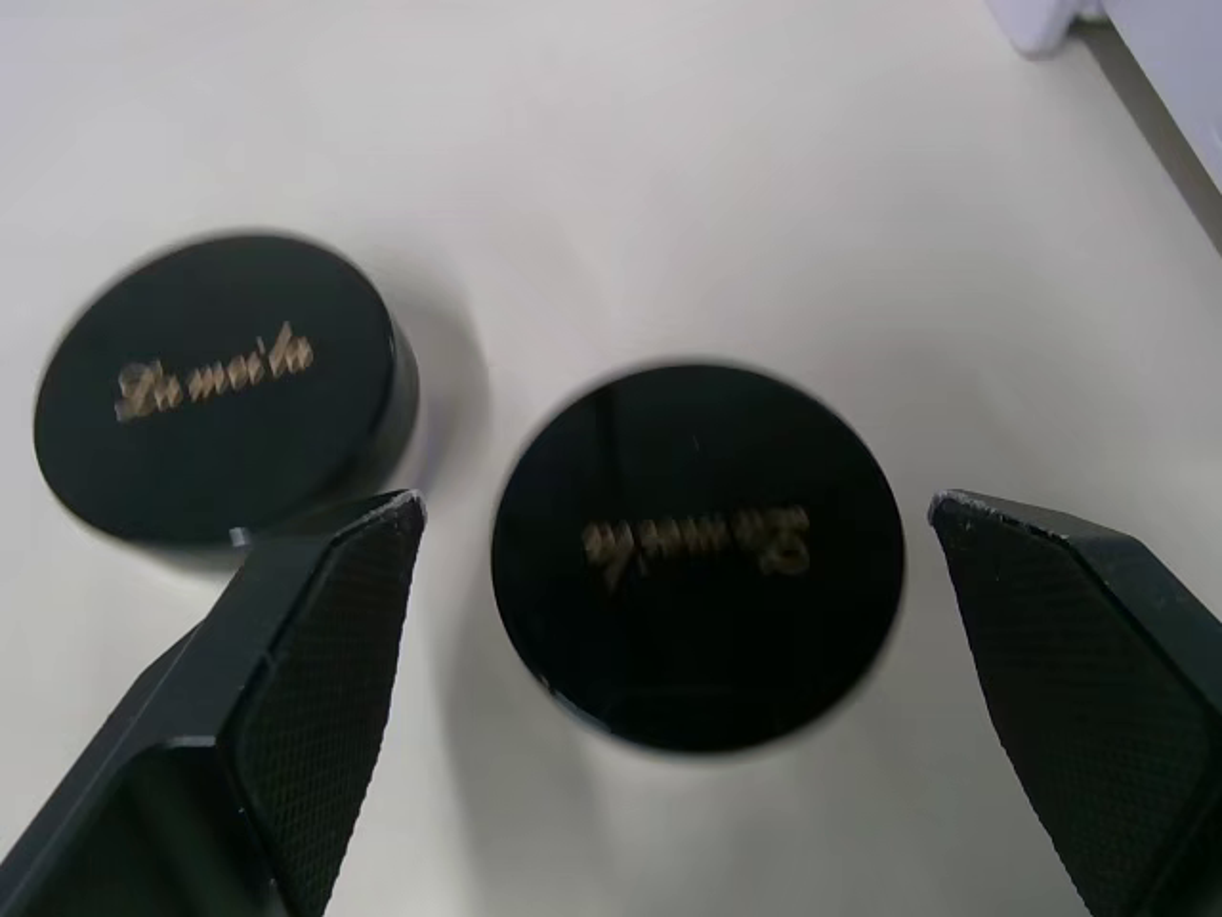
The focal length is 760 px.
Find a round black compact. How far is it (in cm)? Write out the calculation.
Pixel: (697, 535)
Opposite edges: (493, 558), (904, 558)
Size in the image = 904 − 493 = 411 px
Real size ≈ 4.9 cm
Depth = focal length × real size / size in the image = 760 × 4.9 / 411 = 9.1 cm
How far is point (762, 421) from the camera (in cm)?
9.4
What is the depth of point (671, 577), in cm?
8.7
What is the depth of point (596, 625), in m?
0.086
